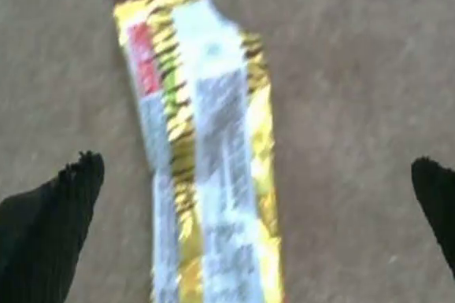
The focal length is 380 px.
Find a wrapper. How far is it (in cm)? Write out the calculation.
Position in the image: (211, 155)
Edge pixels: (153, 205), (275, 194)
Size in pixels = sqrt((275 - 153)^2 + (205 - 194)^2) = 122 px
Actual size ≈ 6.9 cm
Distance = focal length * actual size / size in pixels = 380 * 6.9 / 122 = 21.5 cm
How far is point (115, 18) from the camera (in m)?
0.24
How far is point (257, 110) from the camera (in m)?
0.22
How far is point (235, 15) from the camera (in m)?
0.26
